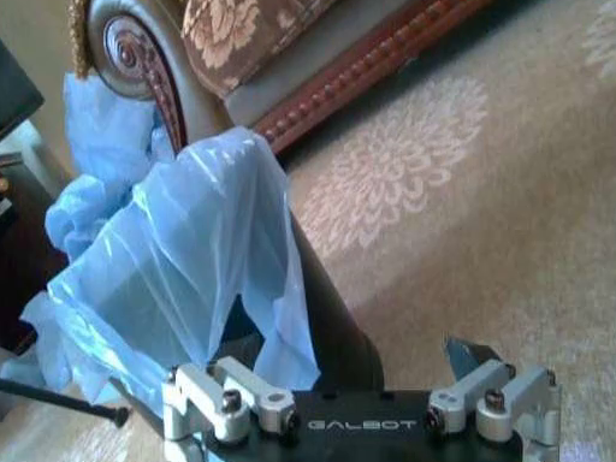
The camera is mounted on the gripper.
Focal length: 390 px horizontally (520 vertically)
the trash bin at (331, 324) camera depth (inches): 17
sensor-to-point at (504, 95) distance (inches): 27
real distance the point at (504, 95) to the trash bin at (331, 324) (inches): 19
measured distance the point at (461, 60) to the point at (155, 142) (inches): 42
